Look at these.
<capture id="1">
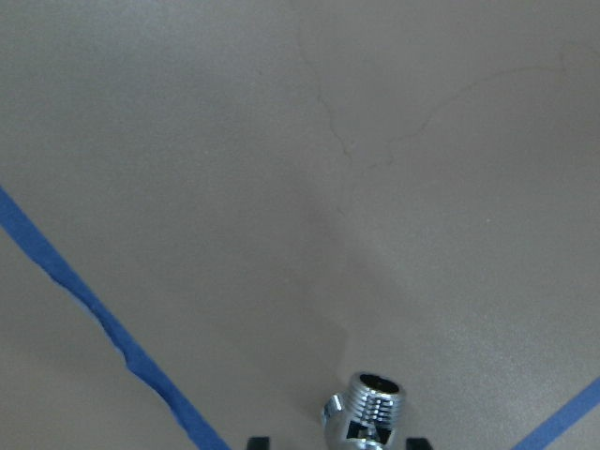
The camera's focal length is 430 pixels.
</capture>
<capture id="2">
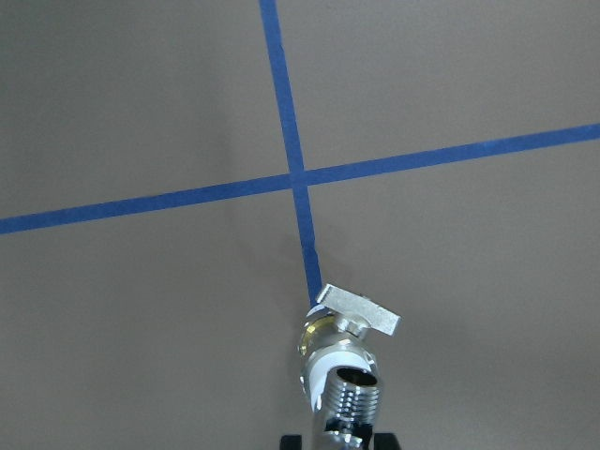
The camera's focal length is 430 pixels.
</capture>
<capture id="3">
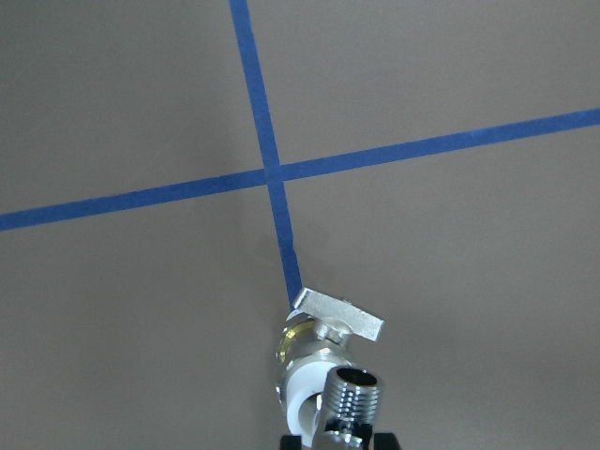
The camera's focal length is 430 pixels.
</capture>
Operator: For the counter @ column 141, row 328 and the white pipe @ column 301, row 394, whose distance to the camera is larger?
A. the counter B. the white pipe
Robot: A. the counter
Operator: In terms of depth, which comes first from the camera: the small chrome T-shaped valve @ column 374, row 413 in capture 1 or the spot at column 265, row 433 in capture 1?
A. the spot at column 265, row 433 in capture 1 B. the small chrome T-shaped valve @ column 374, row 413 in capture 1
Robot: B. the small chrome T-shaped valve @ column 374, row 413 in capture 1
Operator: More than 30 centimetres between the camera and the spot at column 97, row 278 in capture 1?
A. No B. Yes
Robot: A. No
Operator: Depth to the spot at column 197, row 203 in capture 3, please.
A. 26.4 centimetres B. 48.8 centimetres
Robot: A. 26.4 centimetres
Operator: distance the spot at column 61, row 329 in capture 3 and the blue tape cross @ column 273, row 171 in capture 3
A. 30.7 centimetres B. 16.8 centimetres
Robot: B. 16.8 centimetres
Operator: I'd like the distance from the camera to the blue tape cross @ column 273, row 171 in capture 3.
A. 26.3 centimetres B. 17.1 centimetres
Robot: A. 26.3 centimetres
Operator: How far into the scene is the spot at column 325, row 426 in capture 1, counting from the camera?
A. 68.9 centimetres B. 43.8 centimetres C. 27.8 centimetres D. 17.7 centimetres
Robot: D. 17.7 centimetres
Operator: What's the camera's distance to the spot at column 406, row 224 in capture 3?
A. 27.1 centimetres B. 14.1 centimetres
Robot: A. 27.1 centimetres
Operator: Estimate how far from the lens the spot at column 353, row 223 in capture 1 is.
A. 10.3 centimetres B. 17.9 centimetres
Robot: B. 17.9 centimetres
